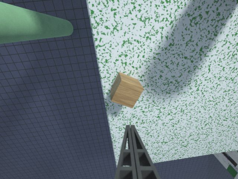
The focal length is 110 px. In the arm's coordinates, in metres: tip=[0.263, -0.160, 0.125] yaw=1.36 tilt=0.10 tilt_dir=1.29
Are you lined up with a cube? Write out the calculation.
Cube: pixel (126, 90)
Where the gripper would land: (122, 96)
Gap right in the picture ≈ 0.005 m
Gap up in the picture ≈ 0.009 m
Picture right, in the arm's axes = (cos(yaw), sin(yaw)) = (cos(1.36), sin(1.36)) = (0.209, 0.978)
Picture up, in the arm's axes = (-sin(yaw), cos(yaw)) = (-0.978, 0.209)
Move = gap right × picture right + gap up × picture up = 0.005 × (0.209, 0.978) + 0.009 × (-0.978, 0.209) = (-0.008, 0.007) m
Goal = tip + move = (0.263, -0.160) + (-0.008, 0.007) = (0.255, -0.153) m
Length of the move = √((-0.008)² + 0.007²) = 0.011 m
Lined up (within 0.02 m)? 0.011 < 0.02, so yes
